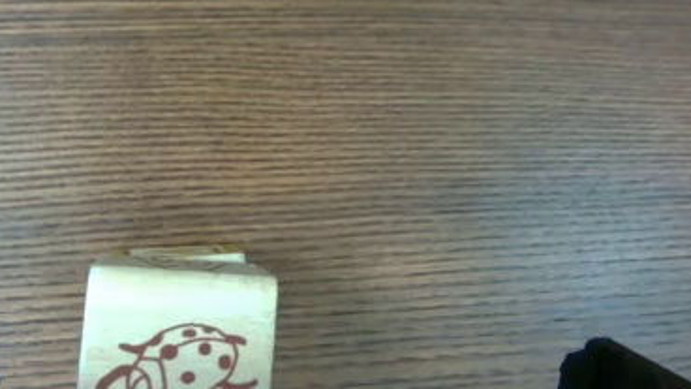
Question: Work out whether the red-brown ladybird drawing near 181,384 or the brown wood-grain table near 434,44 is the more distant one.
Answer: Of the red-brown ladybird drawing near 181,384 and the brown wood-grain table near 434,44, the one farther from the camera is the brown wood-grain table.

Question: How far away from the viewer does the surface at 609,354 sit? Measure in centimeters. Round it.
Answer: The distance from the camera to the surface at 609,354 is 10cm.

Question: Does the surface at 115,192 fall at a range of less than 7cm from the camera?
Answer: nope

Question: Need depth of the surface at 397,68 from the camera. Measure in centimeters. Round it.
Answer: Seen from the camera, the surface at 397,68 lies at a depth of 17cm.

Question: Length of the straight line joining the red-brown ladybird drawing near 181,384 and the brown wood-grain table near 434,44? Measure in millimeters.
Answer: Going straight from the red-brown ladybird drawing near 181,384 to the brown wood-grain table near 434,44 covers 118mm.

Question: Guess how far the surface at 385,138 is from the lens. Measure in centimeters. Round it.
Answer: In this image, the depth of the surface at 385,138 is roughly 17cm.

